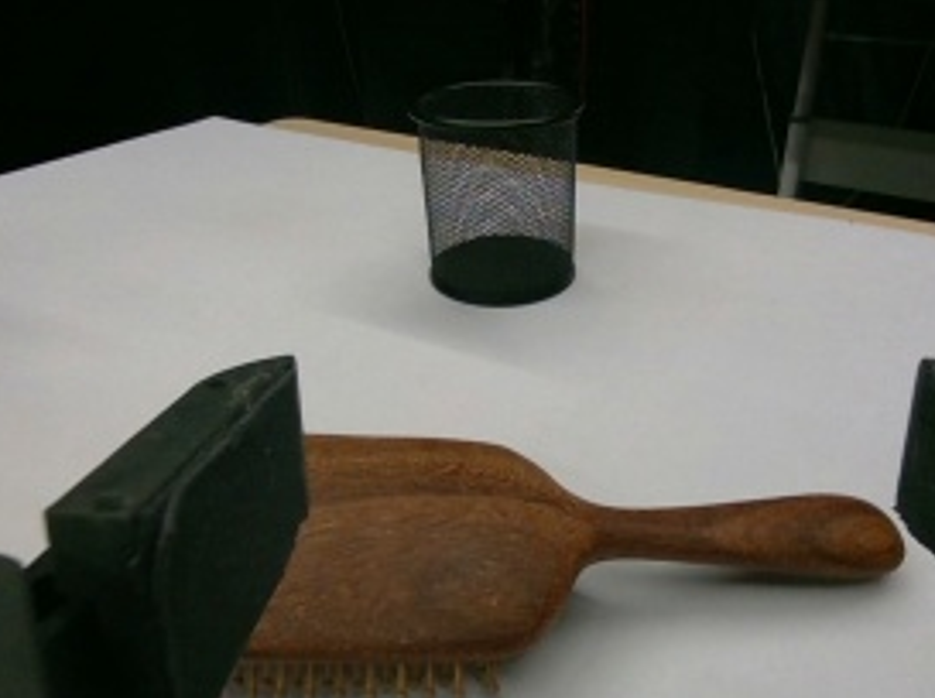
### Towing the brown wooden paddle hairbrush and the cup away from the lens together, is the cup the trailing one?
No

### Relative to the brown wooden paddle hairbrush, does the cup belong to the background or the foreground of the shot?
The background

